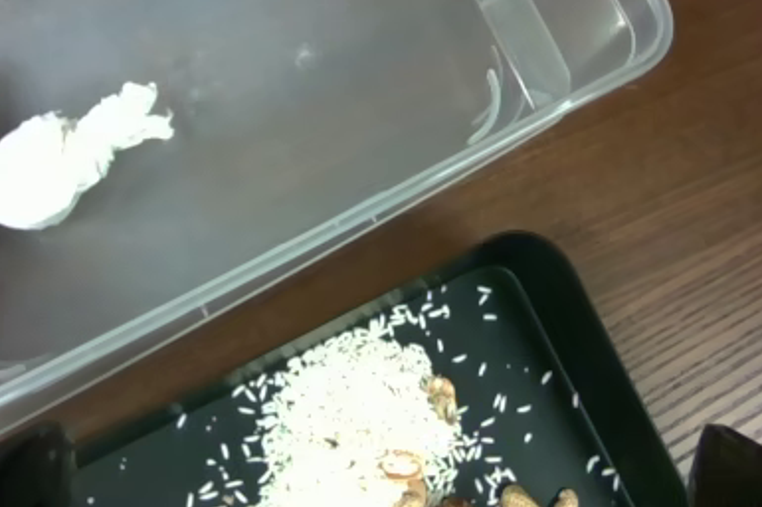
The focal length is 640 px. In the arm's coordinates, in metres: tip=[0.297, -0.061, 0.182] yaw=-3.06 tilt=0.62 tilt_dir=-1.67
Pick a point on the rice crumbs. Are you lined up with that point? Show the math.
Rice crumbs: pixel (339, 438)
Where the gripper would land if it went straight down: (327, 376)
Error right in the image ≈ 0.006 m
Error up in the image ≈ -0.027 m
Image right, in the arm's axes = (cos(yaw), sin(yaw)) = (cos(-3.06), sin(-3.06)) = (-0.997, -0.082)
Image up, in the arm's axes = (-sin(yaw), cos(yaw)) = (0.082, -0.997)
Move = error right × image right + error up × image up = 0.006 × (-0.997, -0.082) + (-0.027) × (0.082, -0.997) = (-0.008, 0.026) m
Goal = tip + move = (0.297, -0.061) + (-0.008, 0.026) = (0.289, -0.035) m
Distance to move = √((-0.008)² + 0.026²) = 0.027 m
Lined up (within 0.02 m)? 0.027 ≥ 0.02, so no
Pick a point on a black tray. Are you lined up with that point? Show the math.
Black tray: pixel (596, 389)
Where the gripper would land if it went straight down: (327, 376)
Error right in the image ≈ 0.115 m
Error up in the image ≈ -0.004 m
Image right, in the arm's axes = (cos(yaw), sin(yaw)) = (cos(-3.06), sin(-3.06)) = (-0.997, -0.082)
Image up, in the arm's axes = (-sin(yaw), cos(yaw)) = (0.082, -0.997)
Move = error right × image right + error up × image up = 0.115 × (-0.997, -0.082) + (-0.004) × (0.082, -0.997) = (-0.115, -0.005) m
Goal = tip + move = (0.297, -0.061) + (-0.115, -0.005) = (0.182, -0.066) m
Distance to move = √((-0.115)² + (-0.005)²) = 0.115 m
Lined up (within 0.02 m)? 0.115 ≥ 0.02, so no
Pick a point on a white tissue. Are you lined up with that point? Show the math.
White tissue: pixel (52, 163)
Where the gripper would land if it went straight down: (327, 376)
Error right in the image ≈ -0.110 m
Error up in the image ≈ 0.083 m
Image right, in the arm's axes = (cos(yaw), sin(yaw)) = (cos(-3.06), sin(-3.06)) = (-0.997, -0.082)
Image up, in the arm's axes = (-sin(yaw), cos(yaw)) = (0.082, -0.997)
Move = error right × image right + error up × image up = -0.110 × (-0.997, -0.082) + 0.083 × (0.082, -0.997) = (0.116, -0.074) m
Goal = tip + move = (0.297, -0.061) + (0.116, -0.074) = (0.413, -0.135) m
Distance to move = √(0.116² + (-0.074)²) = 0.138 m
Lined up (within 0.02 m)? 0.138 ≥ 0.02, so no
